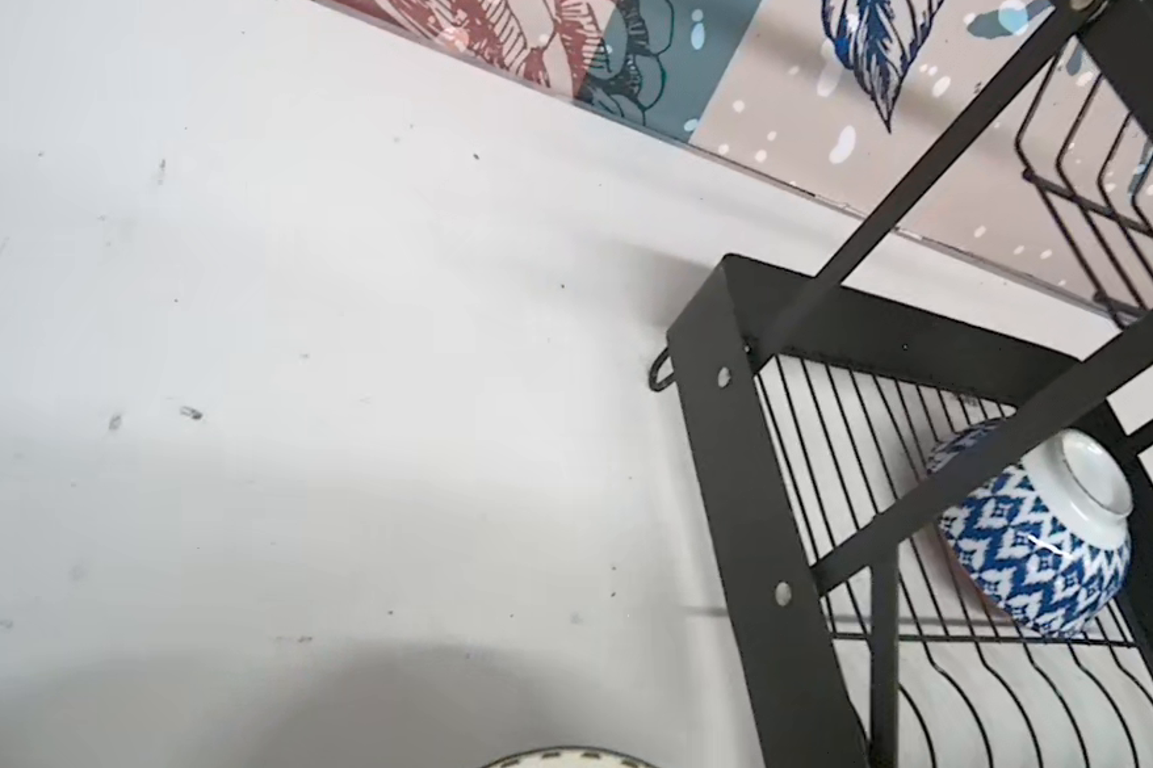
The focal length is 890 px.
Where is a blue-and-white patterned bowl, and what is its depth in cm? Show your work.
Pixel: (1042, 538)
Edges: (981, 591), (1128, 485)
Apparent size = sqrt((1128 - 981)**2 + (591 - 485)**2) = 181 px
Actual size ~ 9.0 cm
Distance from the camera = focal length * actual size / apparent size = 890 * 9.0 / 181 = 44.3 cm
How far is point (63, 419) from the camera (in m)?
0.29
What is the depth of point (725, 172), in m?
0.59
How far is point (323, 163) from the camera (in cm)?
41.2
